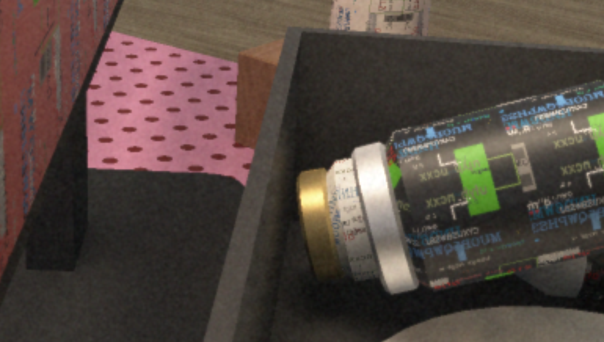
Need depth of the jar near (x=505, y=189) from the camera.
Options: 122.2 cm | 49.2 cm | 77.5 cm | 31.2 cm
49.2 cm
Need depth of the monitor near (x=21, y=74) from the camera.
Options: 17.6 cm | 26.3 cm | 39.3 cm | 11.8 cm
39.3 cm
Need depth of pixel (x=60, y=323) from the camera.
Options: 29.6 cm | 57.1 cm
57.1 cm
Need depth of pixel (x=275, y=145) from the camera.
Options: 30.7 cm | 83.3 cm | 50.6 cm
50.6 cm
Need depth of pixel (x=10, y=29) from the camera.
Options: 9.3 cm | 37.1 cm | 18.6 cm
37.1 cm
